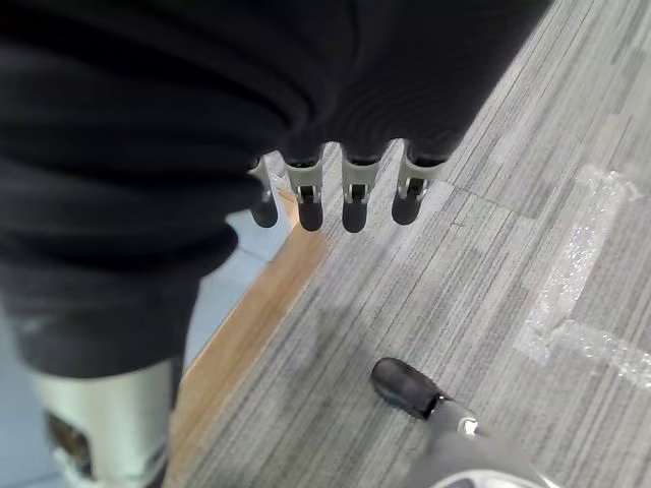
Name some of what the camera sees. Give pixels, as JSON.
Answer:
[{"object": "grey floor", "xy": [529, 203]}]

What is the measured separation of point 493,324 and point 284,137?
1.922 feet

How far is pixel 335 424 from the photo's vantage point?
543 mm

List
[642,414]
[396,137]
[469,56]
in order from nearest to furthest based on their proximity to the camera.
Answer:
[469,56], [396,137], [642,414]

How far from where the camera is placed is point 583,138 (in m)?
0.595

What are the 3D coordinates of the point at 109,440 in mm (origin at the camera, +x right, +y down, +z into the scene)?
(-64, 58, 102)

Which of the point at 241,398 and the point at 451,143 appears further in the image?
the point at 241,398

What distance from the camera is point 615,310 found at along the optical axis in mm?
523

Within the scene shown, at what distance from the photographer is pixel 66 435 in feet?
0.321

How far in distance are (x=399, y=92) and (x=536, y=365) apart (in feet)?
1.988

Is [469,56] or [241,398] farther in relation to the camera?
[241,398]

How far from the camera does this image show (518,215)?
22.98 inches

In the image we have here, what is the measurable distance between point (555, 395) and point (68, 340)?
2.133 ft

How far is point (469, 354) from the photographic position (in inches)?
21.25

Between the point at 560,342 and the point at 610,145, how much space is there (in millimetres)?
377

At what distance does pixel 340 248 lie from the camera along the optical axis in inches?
24.06

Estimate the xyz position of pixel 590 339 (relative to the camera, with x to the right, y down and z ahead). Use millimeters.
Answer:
(456, 131, 519)

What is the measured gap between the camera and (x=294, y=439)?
1.793 feet
